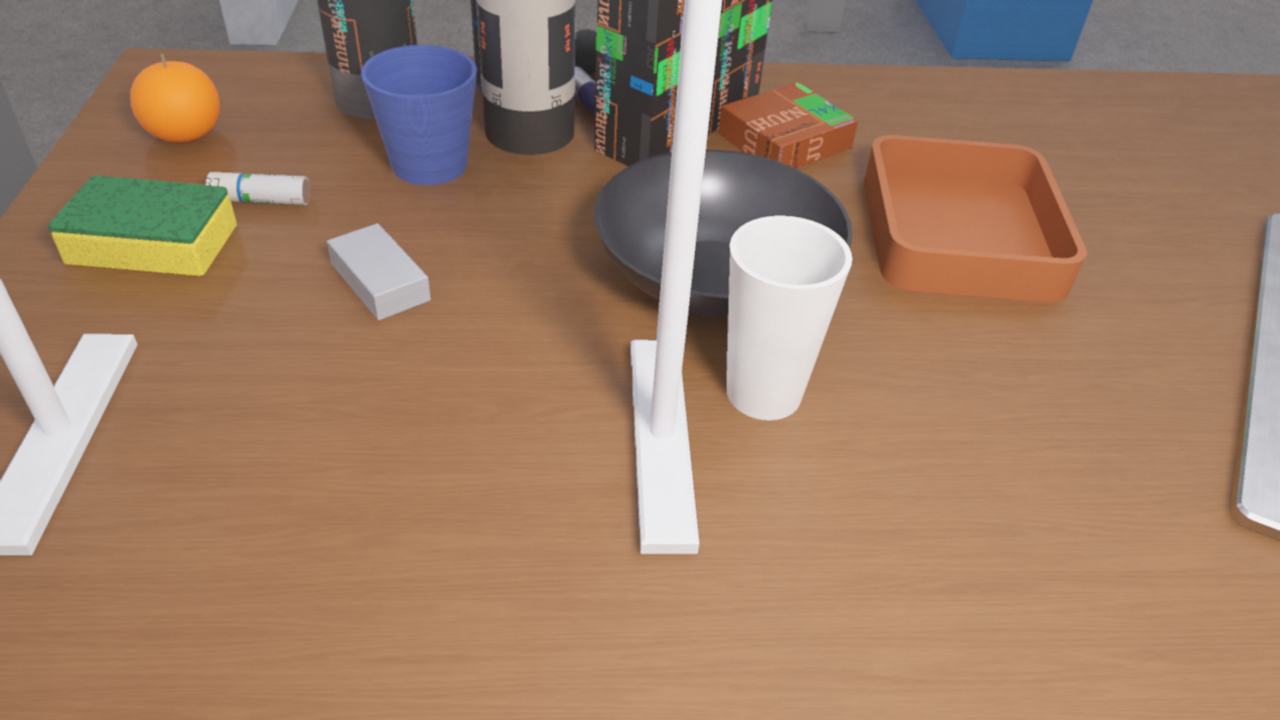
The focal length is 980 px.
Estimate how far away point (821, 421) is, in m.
0.601
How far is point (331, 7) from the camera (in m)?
0.778
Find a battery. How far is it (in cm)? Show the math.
Pixel: (263, 188)
Opposite edges: (226, 187), (309, 191)
Span in the image = sqrt((309 - 226)**2 + (191 - 187)**2) = 83 px
Physical span ~ 6.1 cm
Depth = focal length * physical span / span in the image = 980 * 6.1 / 83 = 72.0 cm
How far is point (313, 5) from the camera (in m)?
2.451
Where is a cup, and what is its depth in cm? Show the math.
Pixel: (423, 121)
Opposite edges: (407, 181), (421, 45)
Span in the image = sqrt((421 - 407)**2 + (181 - 45)**2) = 137 px
Physical span ~ 10.7 cm
Depth = focal length * physical span / span in the image = 980 * 10.7 / 137 = 76.5 cm
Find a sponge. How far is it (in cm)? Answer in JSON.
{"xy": [144, 225], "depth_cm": 65.7}
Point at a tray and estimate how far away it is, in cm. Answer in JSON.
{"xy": [970, 217], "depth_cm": 76.9}
